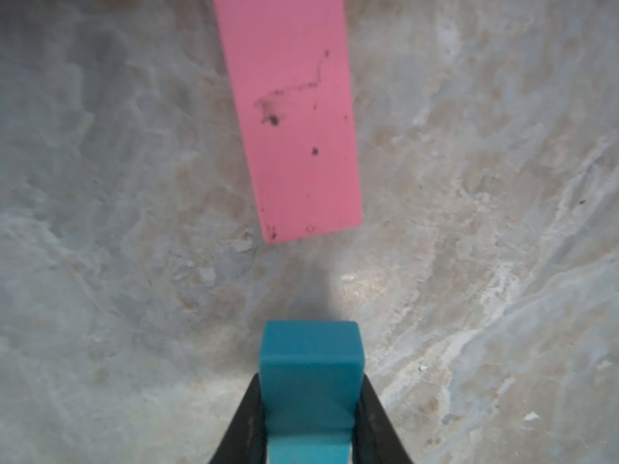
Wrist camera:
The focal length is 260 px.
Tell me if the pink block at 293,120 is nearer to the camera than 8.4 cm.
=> Yes.
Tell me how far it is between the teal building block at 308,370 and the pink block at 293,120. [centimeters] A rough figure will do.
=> 6 cm.
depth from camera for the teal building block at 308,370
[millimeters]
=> 72 mm.
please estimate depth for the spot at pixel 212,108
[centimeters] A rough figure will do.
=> 7 cm.
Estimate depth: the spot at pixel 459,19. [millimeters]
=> 77 mm.
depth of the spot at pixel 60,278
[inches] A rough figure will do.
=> 3 in.
